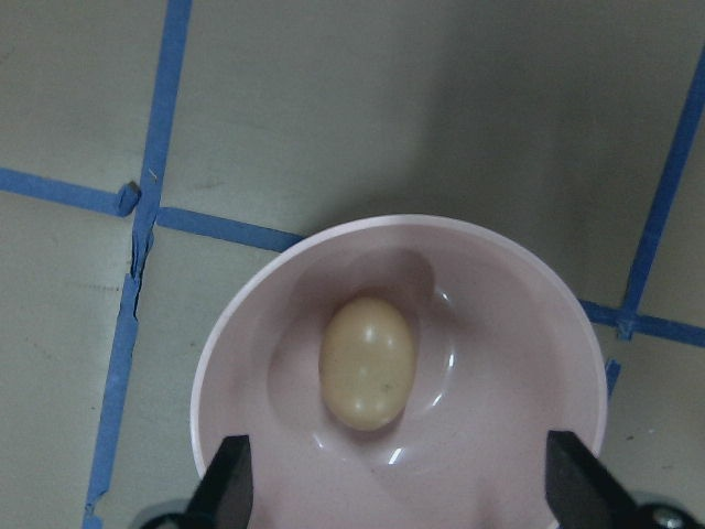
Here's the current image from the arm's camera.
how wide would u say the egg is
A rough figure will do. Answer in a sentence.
The egg measures 4 cm across.
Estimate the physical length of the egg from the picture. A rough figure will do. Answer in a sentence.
A ruler laid along the egg would read about 6 cm.
